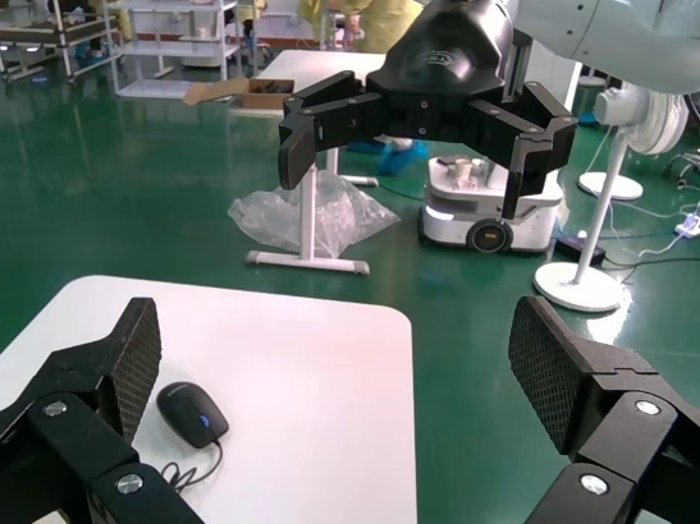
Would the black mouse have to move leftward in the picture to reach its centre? No
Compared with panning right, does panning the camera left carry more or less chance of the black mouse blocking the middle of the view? More
